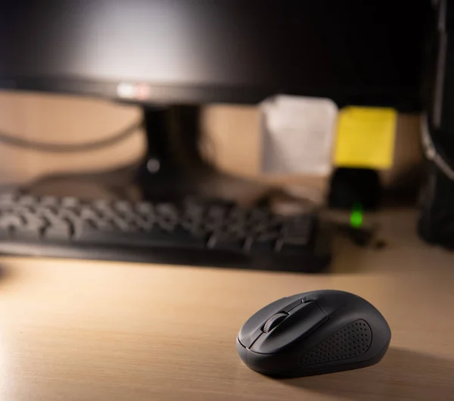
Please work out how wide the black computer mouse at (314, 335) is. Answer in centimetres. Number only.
5.6
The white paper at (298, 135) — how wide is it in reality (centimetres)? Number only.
8.3
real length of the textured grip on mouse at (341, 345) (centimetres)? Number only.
5.4
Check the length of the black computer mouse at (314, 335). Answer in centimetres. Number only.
10.6
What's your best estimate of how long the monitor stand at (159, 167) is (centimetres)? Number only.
26.6
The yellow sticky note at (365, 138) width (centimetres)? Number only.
7.4
